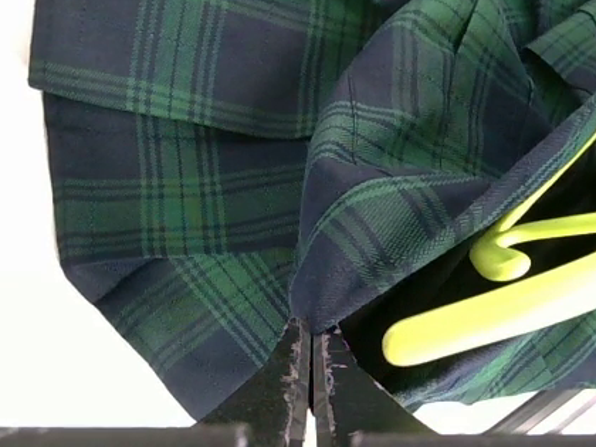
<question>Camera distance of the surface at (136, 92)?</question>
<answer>around 26.8 cm</answer>
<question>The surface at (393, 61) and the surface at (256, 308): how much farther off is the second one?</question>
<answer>around 4.1 cm</answer>
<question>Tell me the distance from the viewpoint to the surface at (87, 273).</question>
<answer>around 26.3 cm</answer>
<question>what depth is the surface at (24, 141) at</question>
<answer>around 25.7 cm</answer>
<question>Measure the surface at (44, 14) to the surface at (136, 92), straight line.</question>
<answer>around 4.8 cm</answer>
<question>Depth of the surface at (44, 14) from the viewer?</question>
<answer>around 25.0 cm</answer>
